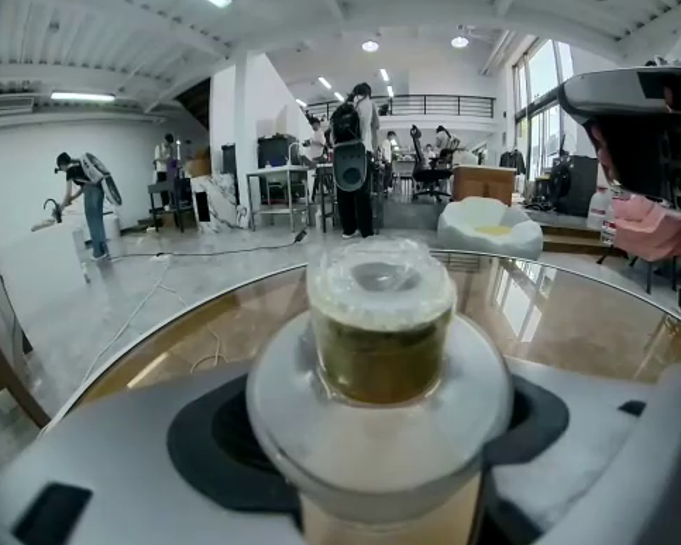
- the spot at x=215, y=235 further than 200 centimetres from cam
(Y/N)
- Y
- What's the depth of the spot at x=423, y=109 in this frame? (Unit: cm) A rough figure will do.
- It's 539 centimetres away.
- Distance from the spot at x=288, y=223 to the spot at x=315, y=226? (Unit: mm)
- Straight line: 595 millimetres.
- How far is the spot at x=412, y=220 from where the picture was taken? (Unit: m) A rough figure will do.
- 2.63 metres from the camera.
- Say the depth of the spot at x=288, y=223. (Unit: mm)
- About 3261 millimetres from the camera.
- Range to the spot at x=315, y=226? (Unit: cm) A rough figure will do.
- Around 291 centimetres.
